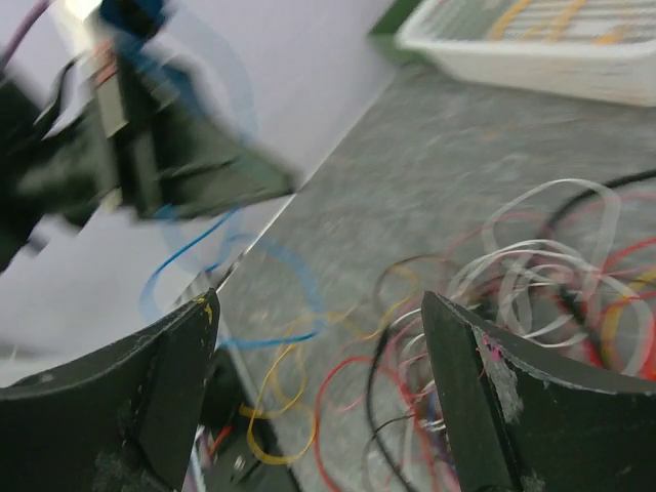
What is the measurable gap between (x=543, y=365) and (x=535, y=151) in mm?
423

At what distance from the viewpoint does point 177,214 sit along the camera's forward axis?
23.0 cm

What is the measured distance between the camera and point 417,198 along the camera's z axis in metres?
0.52

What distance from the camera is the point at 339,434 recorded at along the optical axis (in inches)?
16.40

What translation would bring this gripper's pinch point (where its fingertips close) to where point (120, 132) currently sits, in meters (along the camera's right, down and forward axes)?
(-0.114, -0.085, 0.075)

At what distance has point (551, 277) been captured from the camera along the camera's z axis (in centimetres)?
35.7

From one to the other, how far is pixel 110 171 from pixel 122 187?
0.01 meters

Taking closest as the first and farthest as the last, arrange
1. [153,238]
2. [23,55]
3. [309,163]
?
1. [23,55]
2. [153,238]
3. [309,163]

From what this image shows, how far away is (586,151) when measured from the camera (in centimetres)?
39.9

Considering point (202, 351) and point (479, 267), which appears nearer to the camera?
point (202, 351)

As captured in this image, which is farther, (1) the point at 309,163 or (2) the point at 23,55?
(1) the point at 309,163

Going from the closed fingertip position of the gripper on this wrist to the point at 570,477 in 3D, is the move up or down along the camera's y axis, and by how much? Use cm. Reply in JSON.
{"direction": "down", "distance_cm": 1.7}

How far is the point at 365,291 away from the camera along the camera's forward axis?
0.49 m

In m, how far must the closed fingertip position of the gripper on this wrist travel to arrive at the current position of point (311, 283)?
0.42

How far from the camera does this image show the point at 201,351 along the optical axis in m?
0.13

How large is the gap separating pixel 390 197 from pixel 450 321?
0.44m

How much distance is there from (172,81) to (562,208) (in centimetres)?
35.3

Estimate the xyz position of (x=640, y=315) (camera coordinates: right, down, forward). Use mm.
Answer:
(240, 52, 303)

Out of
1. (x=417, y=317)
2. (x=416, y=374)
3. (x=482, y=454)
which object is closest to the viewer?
(x=482, y=454)

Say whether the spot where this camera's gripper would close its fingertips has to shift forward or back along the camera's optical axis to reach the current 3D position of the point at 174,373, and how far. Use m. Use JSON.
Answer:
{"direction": "back", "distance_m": 0.044}

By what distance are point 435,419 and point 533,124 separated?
1.122 feet

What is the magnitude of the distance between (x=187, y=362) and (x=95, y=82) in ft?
0.62

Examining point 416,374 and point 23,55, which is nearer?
point 416,374

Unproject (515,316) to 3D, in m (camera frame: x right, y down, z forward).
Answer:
(0.171, 0.063, 0.361)

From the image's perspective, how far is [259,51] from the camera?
0.65m

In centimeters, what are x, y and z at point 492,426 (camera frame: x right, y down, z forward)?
(3.8, 4.1, 9.0)

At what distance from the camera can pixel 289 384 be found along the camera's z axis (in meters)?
0.49
